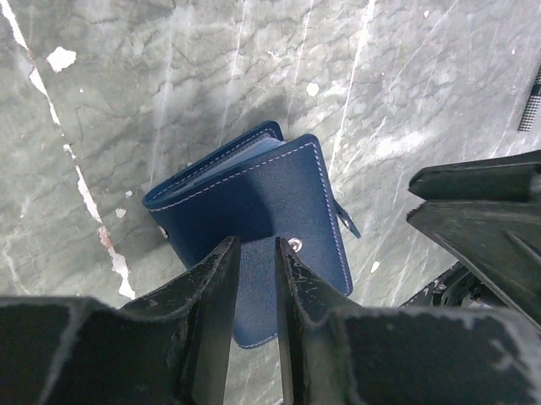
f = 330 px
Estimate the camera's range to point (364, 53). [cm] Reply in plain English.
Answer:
Point (364, 53) sits about 18 cm away.
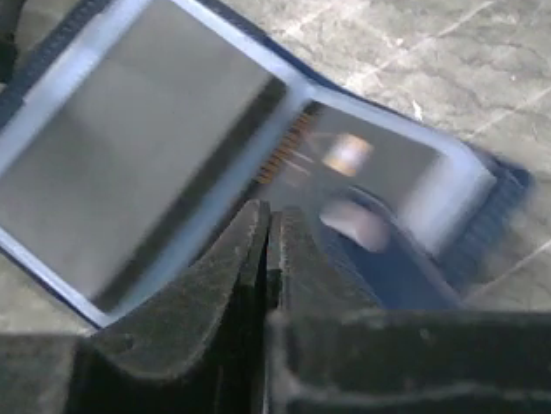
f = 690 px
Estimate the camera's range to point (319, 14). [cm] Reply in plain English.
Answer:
Point (319, 14) sits about 23 cm away.
